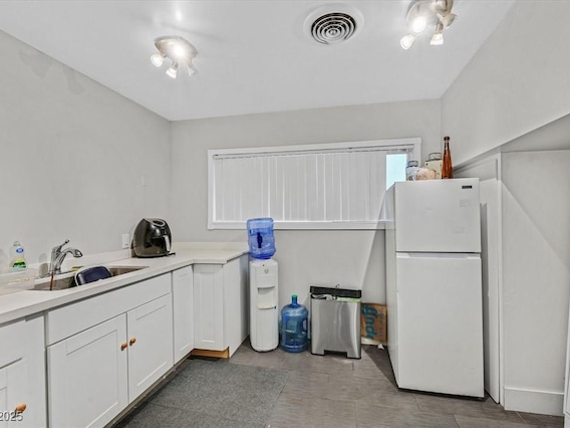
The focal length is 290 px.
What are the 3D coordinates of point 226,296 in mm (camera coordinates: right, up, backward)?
(-511, -722, -2508)

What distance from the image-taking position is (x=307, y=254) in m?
2.99

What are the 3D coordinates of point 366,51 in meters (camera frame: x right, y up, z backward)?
(0.56, 1.11, -1.97)

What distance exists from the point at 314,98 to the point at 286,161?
2.25 feet

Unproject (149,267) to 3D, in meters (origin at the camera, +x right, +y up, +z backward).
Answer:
(-0.98, -0.39, -2.09)

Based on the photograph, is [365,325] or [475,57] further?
[365,325]

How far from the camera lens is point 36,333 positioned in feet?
4.19

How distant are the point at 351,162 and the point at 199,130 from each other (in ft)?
5.75

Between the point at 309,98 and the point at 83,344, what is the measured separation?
8.29ft

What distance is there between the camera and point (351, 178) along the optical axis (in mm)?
2946

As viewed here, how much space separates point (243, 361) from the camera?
252 cm

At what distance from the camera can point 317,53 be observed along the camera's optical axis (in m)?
1.99

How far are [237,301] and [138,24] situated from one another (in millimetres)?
2233

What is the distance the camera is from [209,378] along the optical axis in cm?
226

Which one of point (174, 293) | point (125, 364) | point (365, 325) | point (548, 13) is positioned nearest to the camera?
point (548, 13)

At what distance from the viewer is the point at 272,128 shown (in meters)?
3.10

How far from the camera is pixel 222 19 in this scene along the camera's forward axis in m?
1.64

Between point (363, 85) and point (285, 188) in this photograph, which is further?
point (285, 188)

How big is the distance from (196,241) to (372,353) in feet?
7.08

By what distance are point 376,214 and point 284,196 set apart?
971mm

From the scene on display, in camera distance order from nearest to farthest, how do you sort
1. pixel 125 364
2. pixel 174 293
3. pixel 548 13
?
pixel 548 13, pixel 125 364, pixel 174 293

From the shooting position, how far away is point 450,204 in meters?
2.01

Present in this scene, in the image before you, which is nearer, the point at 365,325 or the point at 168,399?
the point at 168,399
